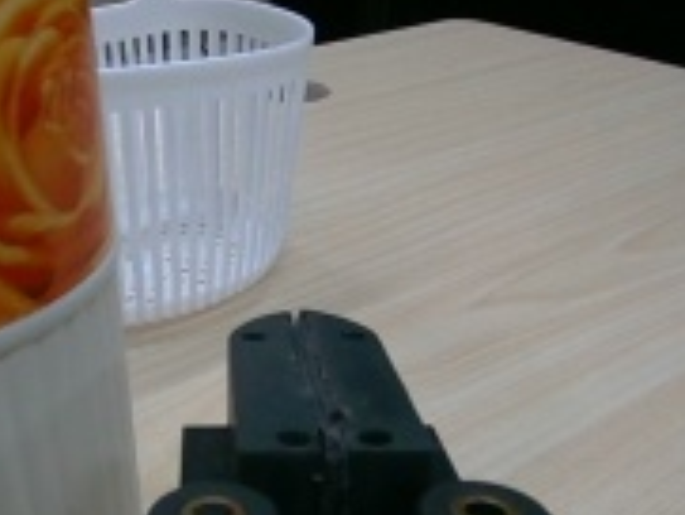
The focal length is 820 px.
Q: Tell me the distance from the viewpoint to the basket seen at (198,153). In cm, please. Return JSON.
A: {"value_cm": 27.8}
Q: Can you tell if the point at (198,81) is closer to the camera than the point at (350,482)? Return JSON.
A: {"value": false}
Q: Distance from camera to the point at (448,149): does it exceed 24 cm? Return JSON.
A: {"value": true}
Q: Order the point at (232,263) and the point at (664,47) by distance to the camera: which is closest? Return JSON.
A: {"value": "point at (232,263)"}
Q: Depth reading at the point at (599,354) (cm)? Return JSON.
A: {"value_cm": 31.1}
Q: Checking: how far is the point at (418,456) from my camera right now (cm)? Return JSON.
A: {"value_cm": 7.9}
